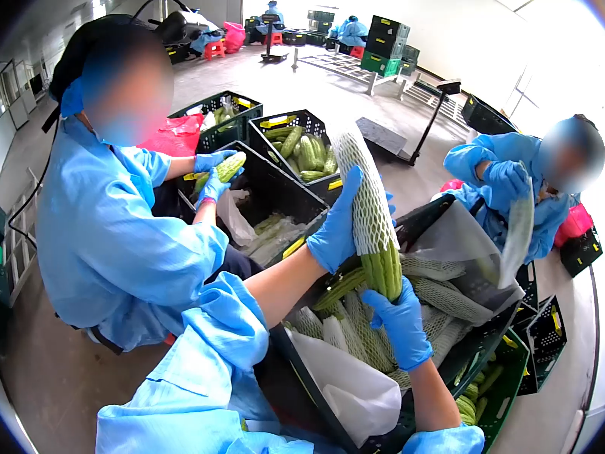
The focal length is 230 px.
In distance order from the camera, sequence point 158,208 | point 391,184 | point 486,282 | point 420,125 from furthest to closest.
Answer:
point 420,125
point 391,184
point 158,208
point 486,282

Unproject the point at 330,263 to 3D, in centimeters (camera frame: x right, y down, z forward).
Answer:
(4.3, 5.6, 35.0)

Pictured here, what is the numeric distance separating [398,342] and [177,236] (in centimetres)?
41.3

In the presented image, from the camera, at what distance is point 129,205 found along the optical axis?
0.280 metres

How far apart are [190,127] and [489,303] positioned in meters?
1.250

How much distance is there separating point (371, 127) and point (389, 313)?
1.665m

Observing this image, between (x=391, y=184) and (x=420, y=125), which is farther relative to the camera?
(x=420, y=125)

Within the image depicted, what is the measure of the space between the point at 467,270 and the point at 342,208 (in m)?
0.543

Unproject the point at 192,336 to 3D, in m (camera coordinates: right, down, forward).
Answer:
(-0.132, 0.131, 0.235)

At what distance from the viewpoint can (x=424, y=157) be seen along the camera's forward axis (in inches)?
65.14

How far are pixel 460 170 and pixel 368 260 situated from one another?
0.476m

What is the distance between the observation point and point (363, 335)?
57.3 centimetres

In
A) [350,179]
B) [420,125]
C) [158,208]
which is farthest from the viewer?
[420,125]

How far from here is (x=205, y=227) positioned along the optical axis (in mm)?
488

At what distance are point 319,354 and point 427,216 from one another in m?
0.481

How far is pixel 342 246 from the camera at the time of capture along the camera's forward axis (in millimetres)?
352

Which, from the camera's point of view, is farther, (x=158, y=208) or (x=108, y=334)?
(x=158, y=208)

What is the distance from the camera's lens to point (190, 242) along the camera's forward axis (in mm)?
420

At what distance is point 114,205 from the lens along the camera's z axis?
0.254m

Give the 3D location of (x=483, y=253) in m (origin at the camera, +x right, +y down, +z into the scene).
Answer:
(0.506, 0.072, 0.503)

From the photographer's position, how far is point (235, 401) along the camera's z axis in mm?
379

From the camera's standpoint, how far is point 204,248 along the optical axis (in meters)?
0.449
